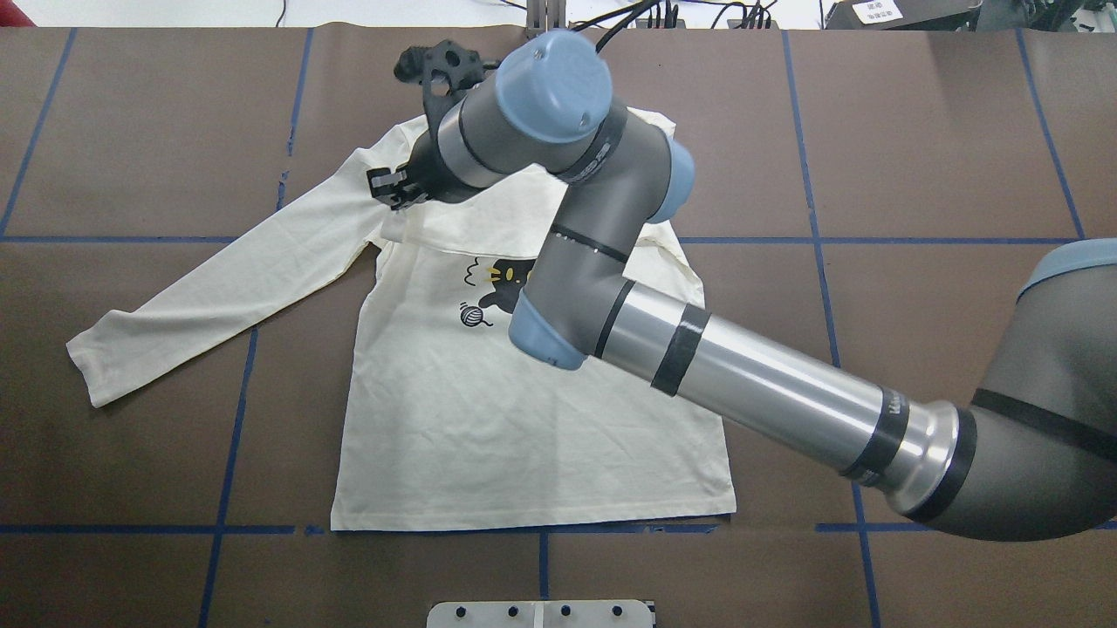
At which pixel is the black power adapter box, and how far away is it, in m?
(844, 15), 1.119 m
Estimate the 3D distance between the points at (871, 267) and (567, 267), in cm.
58.7
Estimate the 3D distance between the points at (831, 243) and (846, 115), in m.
0.24
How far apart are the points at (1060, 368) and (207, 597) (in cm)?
88.0
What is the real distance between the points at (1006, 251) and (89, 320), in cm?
131.2
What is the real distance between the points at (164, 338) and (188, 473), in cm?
19.1
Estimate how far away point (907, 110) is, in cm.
98.4
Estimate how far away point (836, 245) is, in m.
0.90
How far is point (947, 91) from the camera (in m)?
1.00
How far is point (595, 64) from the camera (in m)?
0.45
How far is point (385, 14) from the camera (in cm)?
119.1
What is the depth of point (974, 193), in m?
0.94
